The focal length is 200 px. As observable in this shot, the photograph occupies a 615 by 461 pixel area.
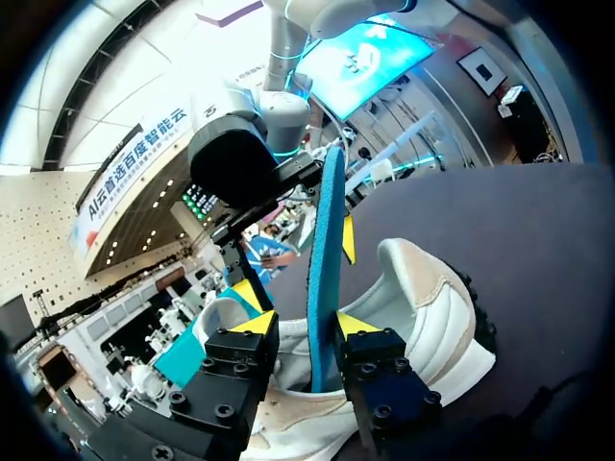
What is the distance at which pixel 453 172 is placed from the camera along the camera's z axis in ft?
1.22

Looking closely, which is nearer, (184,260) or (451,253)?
(451,253)

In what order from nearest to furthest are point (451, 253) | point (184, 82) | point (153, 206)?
point (451, 253), point (184, 82), point (153, 206)

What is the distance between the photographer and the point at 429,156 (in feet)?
9.59

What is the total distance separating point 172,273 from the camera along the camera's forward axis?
6346 mm

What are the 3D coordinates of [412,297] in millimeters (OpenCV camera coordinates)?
(49, 28, 81)

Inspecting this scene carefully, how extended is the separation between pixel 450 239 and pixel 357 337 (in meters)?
0.25

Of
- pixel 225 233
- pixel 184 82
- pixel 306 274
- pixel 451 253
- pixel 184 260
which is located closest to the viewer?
pixel 225 233

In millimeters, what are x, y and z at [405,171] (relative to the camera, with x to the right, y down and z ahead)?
(2057, -1323, 3701)

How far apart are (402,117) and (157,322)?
828.8cm

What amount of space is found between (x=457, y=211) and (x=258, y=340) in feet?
1.11

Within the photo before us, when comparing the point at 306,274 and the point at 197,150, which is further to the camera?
the point at 306,274

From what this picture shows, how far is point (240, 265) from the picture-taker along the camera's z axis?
184mm

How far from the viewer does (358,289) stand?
0.34 metres

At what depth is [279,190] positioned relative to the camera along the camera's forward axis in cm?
19.1

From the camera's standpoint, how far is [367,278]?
0.35 meters

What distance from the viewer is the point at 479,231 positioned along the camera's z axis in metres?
0.19

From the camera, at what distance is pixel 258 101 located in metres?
0.28

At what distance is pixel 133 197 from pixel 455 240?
24.663 feet

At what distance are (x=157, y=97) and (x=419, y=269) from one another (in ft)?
25.41

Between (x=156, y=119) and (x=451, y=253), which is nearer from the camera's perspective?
(x=451, y=253)

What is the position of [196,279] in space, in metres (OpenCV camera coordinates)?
(-4.160, 1.666, 6.852)

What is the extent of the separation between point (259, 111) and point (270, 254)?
1232 mm
